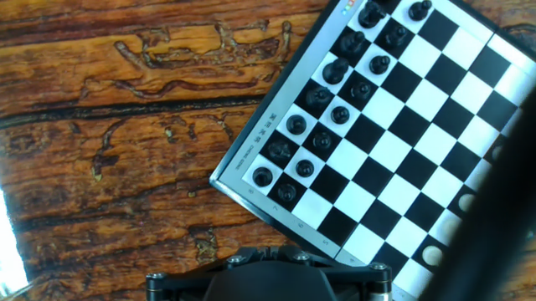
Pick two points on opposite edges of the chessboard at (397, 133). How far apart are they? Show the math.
Actual size ≈ 16.5 cm
Edges: (289, 64), (479, 185)
Size in pixels = sqrt((479 - 289)^2 + (185 - 64)^2) = 225 px
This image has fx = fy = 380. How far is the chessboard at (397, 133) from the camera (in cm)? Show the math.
Depth = focal length * actual size / size in pixels = 380 * 16.5 / 225 = 27.9 cm
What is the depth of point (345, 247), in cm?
28.2
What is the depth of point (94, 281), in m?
0.302
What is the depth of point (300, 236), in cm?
28.2
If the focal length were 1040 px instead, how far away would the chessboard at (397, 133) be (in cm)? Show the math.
Depth = focal length * actual size / size in pixels = 1040 * 16.5 / 225 = 76.3 cm
